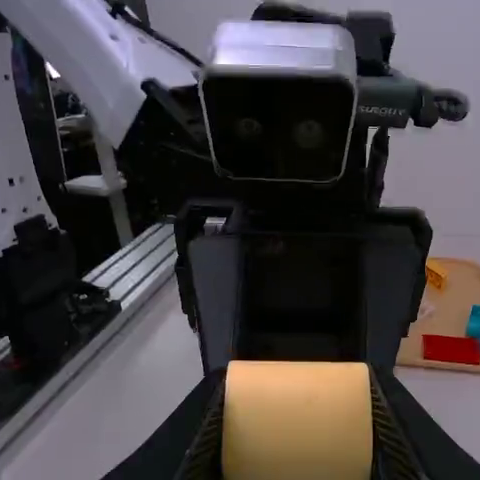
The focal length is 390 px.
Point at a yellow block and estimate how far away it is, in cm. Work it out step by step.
Position in the image: (298, 417)
Edge pixels: (223, 420), (371, 420)
Apparent size = 371 − 223 = 148 px
Actual size ≈ 3.0 cm
Distance from the camera = focal length × actual size / apparent size = 390 × 3.0 / 148 = 7.9 cm
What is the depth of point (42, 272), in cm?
39.9
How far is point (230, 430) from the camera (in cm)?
7.8
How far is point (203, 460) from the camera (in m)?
0.069
